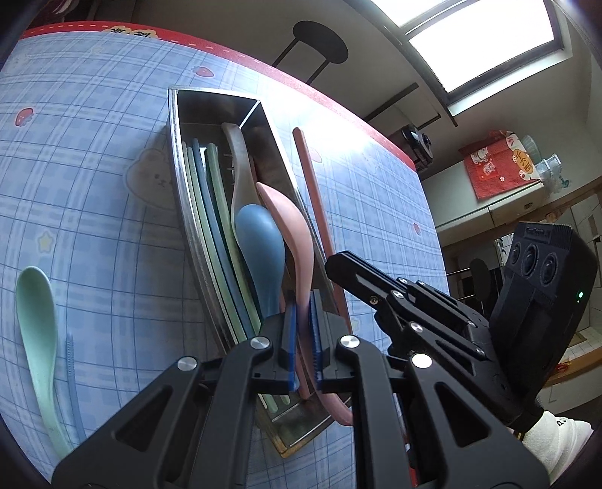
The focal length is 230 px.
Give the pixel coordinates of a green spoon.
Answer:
(36, 320)

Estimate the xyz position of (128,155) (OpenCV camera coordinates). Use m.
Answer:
(-0.137, -0.068, 0.137)

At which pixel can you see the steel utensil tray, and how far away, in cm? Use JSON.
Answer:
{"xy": [176, 151], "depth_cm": 12.5}

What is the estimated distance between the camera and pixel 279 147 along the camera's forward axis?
0.18 meters

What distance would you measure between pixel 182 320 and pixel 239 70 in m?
0.31

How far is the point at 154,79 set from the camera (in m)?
0.17

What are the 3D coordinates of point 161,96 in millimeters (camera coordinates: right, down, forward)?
(-139, -146, 168)

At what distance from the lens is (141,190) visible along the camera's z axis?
0.460ft

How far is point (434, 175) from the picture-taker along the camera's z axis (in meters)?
1.61

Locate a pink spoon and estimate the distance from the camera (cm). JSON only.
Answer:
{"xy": [291, 229], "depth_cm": 11.5}

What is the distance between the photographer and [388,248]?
0.32 meters

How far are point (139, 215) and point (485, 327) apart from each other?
265 millimetres

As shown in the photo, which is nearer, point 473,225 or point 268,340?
point 268,340

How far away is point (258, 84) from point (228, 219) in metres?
0.22

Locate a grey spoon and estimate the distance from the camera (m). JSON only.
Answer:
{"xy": [238, 158], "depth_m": 0.181}

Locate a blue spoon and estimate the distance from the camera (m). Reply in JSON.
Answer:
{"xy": [260, 245], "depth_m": 0.156}

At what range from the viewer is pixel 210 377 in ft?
0.21

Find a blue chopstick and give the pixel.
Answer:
[73,394]

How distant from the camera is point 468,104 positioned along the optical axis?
3.550 ft

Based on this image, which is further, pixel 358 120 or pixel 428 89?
pixel 428 89

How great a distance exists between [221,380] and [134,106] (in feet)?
0.76

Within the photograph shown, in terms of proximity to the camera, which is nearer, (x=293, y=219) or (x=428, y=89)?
(x=293, y=219)

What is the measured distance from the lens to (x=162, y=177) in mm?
154
